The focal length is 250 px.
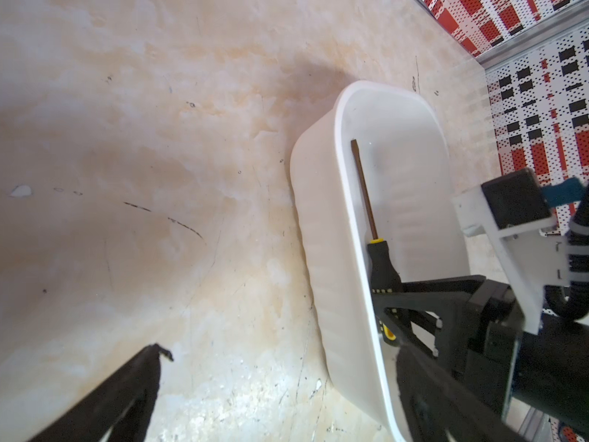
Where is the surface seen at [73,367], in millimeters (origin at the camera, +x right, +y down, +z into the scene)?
(-105, 65, 110)

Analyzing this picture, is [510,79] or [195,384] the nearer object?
[195,384]

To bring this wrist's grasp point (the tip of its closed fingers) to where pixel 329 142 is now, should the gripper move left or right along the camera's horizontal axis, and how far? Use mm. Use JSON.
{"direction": "right", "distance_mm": 29}

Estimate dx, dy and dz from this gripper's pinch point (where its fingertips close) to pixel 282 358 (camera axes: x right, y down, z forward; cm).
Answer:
(-0.1, 4.5, 8.9)

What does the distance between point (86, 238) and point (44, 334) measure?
0.141 ft

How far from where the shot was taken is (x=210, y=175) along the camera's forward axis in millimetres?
162

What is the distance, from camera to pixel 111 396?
0.067 m

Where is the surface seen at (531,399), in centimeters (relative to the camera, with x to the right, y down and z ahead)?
(14.4, 10.2, 16.4)

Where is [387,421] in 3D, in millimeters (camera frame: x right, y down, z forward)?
(56, 114, 156)

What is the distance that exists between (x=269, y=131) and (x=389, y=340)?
8.43 inches

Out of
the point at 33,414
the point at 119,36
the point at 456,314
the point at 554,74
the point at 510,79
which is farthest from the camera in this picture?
the point at 510,79

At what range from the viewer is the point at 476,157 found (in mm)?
509

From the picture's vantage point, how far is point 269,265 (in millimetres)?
184

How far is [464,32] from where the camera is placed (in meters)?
0.562

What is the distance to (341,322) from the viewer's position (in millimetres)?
174

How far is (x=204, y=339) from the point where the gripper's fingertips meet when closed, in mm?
75

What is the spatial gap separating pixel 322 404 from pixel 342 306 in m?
0.091

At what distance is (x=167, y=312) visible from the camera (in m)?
0.138

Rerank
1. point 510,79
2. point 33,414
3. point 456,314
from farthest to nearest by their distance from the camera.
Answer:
point 510,79
point 456,314
point 33,414

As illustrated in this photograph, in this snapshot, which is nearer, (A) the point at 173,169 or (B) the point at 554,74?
(A) the point at 173,169

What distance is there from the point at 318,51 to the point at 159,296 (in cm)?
24.6

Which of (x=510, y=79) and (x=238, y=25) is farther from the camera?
(x=510, y=79)

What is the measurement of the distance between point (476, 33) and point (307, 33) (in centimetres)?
55.1

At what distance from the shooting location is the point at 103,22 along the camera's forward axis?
0.131 m

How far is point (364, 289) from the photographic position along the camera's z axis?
152mm

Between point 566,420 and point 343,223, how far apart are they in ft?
0.538

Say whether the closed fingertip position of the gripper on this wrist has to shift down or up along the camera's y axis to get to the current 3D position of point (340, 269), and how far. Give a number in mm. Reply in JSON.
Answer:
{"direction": "up", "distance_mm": 21}
